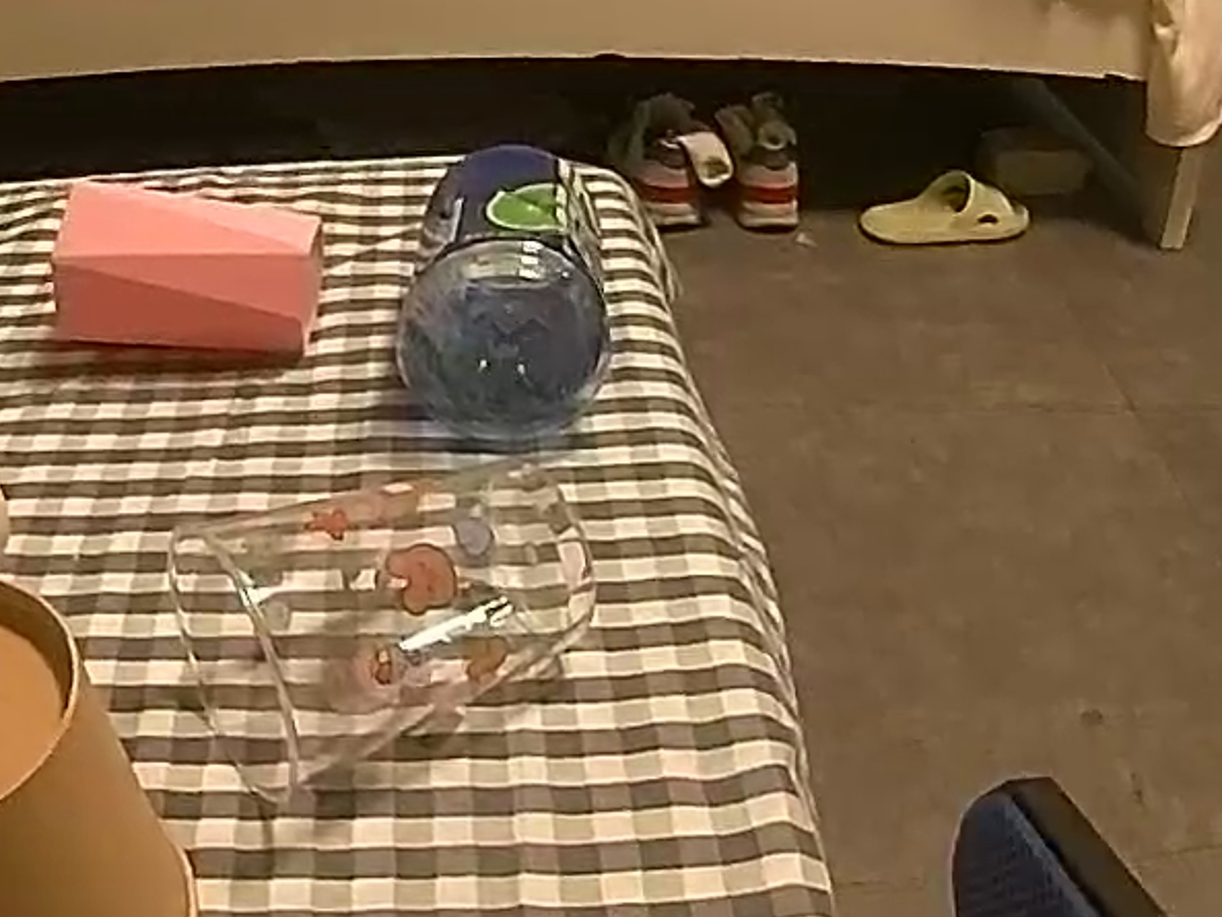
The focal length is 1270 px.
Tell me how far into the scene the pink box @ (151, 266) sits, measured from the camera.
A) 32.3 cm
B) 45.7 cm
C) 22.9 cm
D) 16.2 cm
B)
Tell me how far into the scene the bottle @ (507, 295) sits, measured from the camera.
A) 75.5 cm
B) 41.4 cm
B)
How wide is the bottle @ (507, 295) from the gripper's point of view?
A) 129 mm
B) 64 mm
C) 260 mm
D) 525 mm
B)
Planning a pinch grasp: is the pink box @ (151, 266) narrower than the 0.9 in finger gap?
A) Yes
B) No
B)
